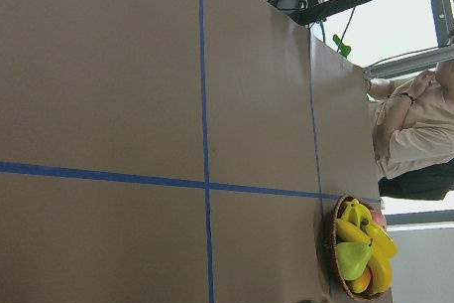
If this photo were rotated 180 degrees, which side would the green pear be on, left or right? left
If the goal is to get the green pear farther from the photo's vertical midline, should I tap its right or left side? left
